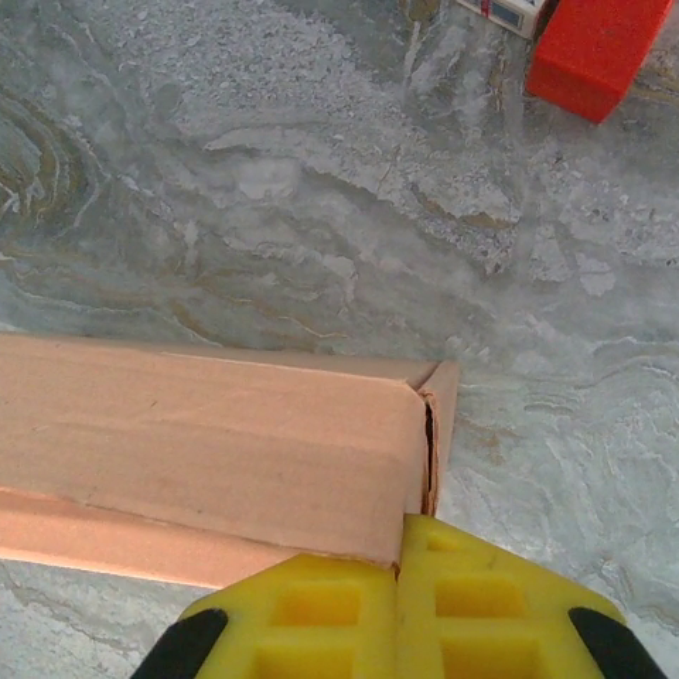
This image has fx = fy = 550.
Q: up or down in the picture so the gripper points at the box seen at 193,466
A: up
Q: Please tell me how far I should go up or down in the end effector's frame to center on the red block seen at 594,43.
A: up by 8.2cm
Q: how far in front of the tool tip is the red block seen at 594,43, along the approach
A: 11.2cm
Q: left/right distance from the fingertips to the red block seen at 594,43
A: right by 5.9cm
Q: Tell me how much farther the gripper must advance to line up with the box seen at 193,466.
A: 0.5cm
